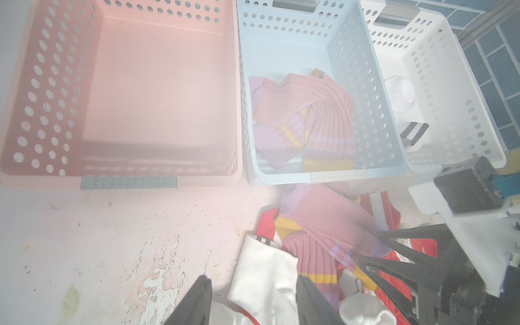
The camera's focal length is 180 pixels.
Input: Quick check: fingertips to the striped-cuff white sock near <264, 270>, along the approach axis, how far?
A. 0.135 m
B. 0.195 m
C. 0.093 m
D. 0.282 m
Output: C
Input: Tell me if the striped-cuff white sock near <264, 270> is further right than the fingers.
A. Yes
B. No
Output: A
